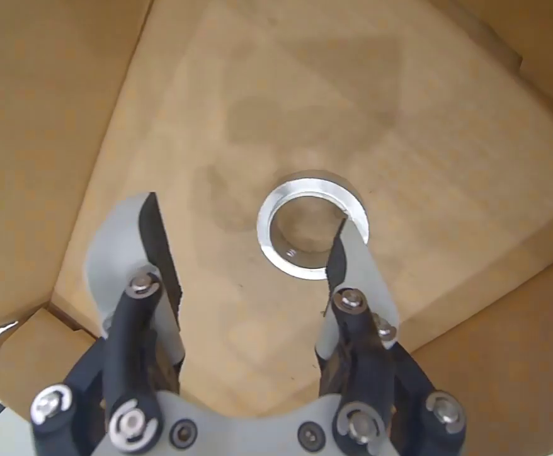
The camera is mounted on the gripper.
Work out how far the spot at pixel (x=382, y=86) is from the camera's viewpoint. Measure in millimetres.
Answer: 114mm or so.
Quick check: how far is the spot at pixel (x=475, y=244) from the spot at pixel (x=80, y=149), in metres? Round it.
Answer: I'd say 0.19m.
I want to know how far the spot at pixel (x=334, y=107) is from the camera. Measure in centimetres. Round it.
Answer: Around 12cm.
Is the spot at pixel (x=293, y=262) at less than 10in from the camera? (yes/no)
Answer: yes
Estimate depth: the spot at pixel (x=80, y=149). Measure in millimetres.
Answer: Depth: 144mm.
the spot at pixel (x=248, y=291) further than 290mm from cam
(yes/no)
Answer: no
